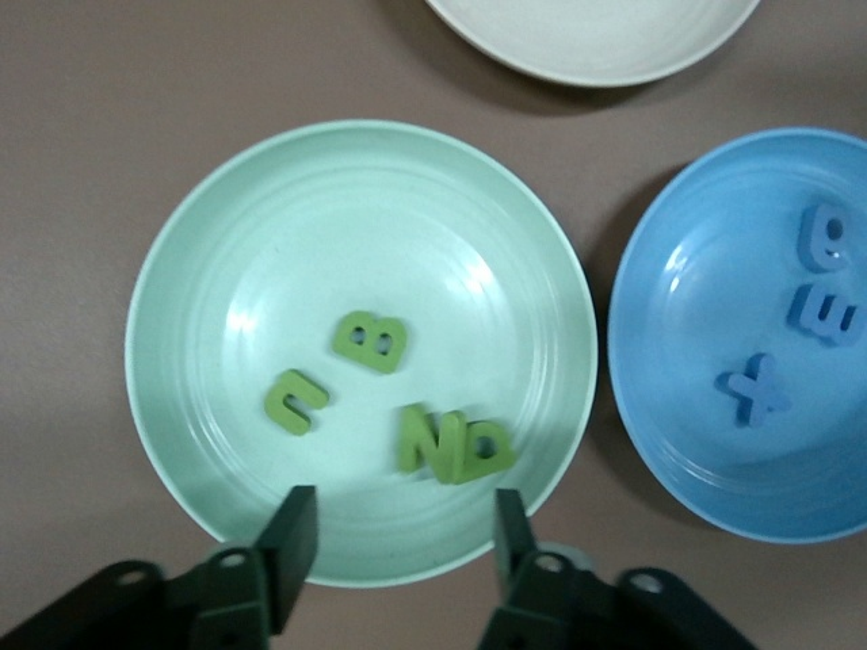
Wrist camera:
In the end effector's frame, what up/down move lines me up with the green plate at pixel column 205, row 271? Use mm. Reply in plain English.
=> The gripper should go 82 mm up.
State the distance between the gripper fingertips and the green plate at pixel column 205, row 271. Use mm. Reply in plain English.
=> About 141 mm straight-line.
